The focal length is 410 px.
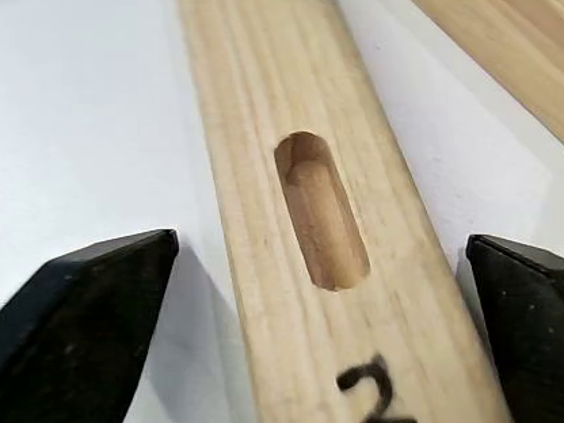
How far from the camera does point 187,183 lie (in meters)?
0.112

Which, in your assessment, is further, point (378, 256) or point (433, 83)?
point (433, 83)

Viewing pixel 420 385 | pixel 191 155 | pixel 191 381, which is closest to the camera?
pixel 420 385

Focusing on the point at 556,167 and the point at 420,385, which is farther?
the point at 556,167

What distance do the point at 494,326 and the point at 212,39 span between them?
9.4 cm

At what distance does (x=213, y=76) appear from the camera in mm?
100

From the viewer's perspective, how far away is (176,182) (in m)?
0.113

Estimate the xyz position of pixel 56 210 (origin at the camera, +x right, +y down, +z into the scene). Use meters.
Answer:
(-0.056, 0.000, 0.111)

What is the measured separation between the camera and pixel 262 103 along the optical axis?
94 mm

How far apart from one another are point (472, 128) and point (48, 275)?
0.107 m

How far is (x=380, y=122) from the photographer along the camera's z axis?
9.1 cm

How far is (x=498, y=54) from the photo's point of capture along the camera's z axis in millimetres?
120

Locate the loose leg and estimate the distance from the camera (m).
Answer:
(254, 46), 0.102 m

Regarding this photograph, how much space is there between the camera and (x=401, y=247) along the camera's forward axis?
0.080 metres

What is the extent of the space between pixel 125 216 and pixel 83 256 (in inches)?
1.27

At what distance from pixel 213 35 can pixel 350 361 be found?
8.3cm

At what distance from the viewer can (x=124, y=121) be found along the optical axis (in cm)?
12.1

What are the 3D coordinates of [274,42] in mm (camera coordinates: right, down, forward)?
(-2, -42, 102)
